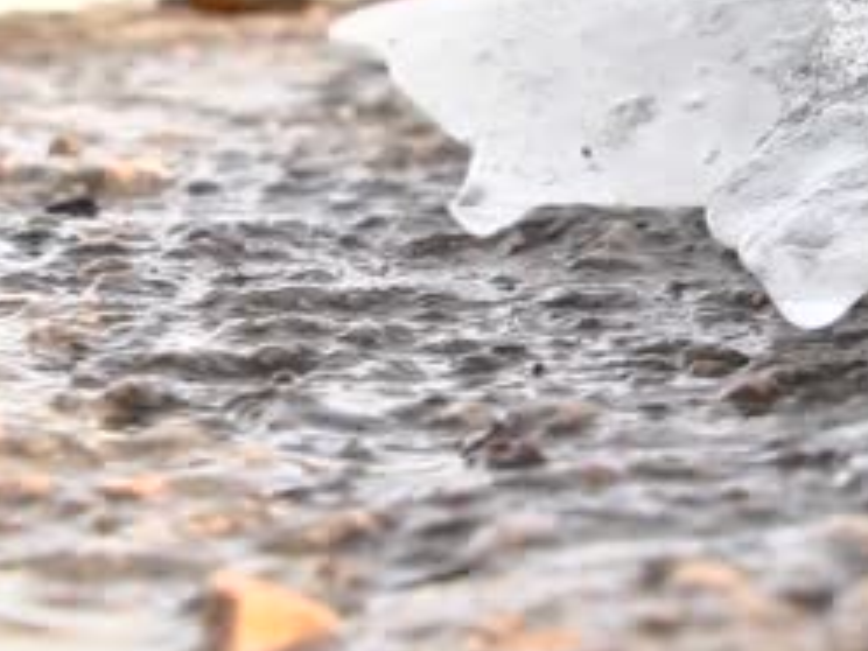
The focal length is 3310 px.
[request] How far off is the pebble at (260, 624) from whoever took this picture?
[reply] 26.6 centimeters
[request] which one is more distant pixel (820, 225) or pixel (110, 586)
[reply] pixel (820, 225)
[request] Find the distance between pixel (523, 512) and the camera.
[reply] 29.2 centimeters
